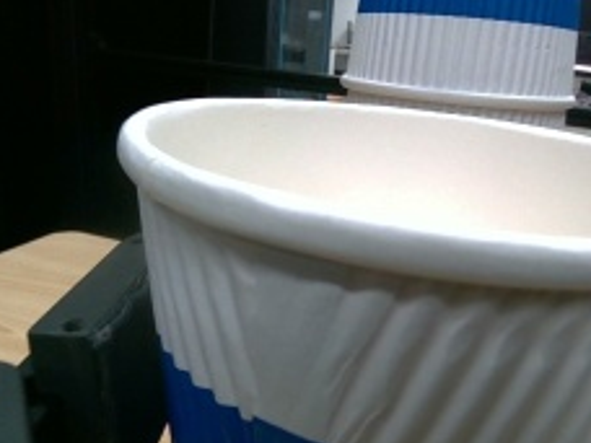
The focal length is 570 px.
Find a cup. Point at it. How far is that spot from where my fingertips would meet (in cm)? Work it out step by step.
Where the fingertips would meet: at (398, 257), depth ≈ 11.2 cm
Cup: at (467, 19), depth ≈ 15.7 cm
Ahead = object depth − fingertip depth = 15.7 − 11.2 = 4.5 cm
Right of the fingertips ≈ 2.3 cm
Down from the fingertips ≈ -6.4 cm
Straight-line distance = √(ahead² + right² + down²) = √(4.5² + 2.3² + (-6.4)²) = 8.2 cm
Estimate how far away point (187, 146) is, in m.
0.073
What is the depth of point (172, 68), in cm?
131.1
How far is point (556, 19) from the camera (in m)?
0.162
